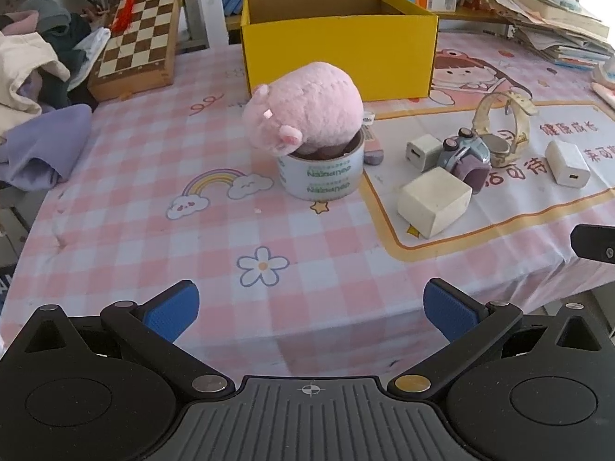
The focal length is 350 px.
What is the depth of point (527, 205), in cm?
29.5
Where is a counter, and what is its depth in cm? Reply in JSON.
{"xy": [136, 212], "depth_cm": 31.0}
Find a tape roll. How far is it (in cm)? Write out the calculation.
Pixel: (322, 176)
Edge pixels: (283, 186), (363, 159)
Size in the image = √((363 − 283)² + (186 − 159)²) = 84 px
True size ≈ 7.6 cm
Depth = focal length × true size ÷ size in the image = 350 × 7.6 ÷ 84 = 31.7 cm
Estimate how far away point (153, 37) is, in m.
0.499
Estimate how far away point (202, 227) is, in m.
0.293
